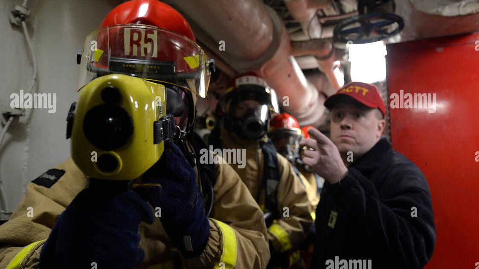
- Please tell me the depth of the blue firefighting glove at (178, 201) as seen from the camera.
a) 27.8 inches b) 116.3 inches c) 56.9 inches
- a
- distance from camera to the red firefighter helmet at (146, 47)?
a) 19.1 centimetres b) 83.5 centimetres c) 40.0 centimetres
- b
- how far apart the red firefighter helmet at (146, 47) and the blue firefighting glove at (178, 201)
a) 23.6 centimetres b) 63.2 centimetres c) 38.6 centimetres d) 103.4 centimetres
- c
